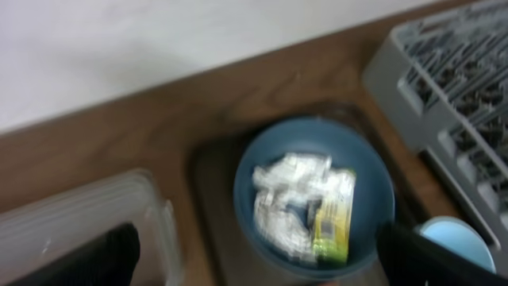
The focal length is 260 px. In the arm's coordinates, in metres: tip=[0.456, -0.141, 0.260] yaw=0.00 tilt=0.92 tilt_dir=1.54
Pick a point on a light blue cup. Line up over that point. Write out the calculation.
Light blue cup: at (445, 229)
Spot straight below the gripper: (245, 261)
Error right in the image ~ 0.217 m
Error up in the image ~ 0.031 m
Image right, in the arm's axes = (cos(yaw), sin(yaw)) = (cos(0.00), sin(0.00)) = (1.000, 0.000)
Image up, in the arm's axes = (-sin(yaw), cos(yaw)) = (0.000, 1.000)
Move = error right * image right + error up * image up = 0.217 * (1.000, 0.000) + 0.031 * (0.000, 1.000) = (0.217, 0.031) m
New position = tip + move = (0.456, -0.141) + (0.217, 0.031) = (0.673, -0.110) m
Distance to move = sqrt(0.217**2 + 0.031**2) = 0.219 m
Lined up before the move (within 0.02 m)? 0.219 >= 0.02, so no
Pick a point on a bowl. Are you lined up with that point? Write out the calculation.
Bowl: at (314, 135)
Spot straight below the gripper: (245, 261)
Error right in the image ~ 0.094 m
Error up in the image ~ 0.167 m
Image right, in the arm's axes = (cos(yaw), sin(yaw)) = (cos(0.00), sin(0.00)) = (1.000, 0.000)
Image up, in the arm's axes = (-sin(yaw), cos(yaw)) = (0.000, 1.000)
Move = error right * image right + error up * image up = 0.094 * (1.000, 0.000) + 0.167 * (0.000, 1.000) = (0.094, 0.167) m
New position = tip + move = (0.456, -0.141) + (0.094, 0.167) = (0.550, 0.026) m
Distance to move = sqrt(0.094**2 + 0.167**2) = 0.192 m
Lined up (within 0.02 m)? 0.192 >= 0.02, so no
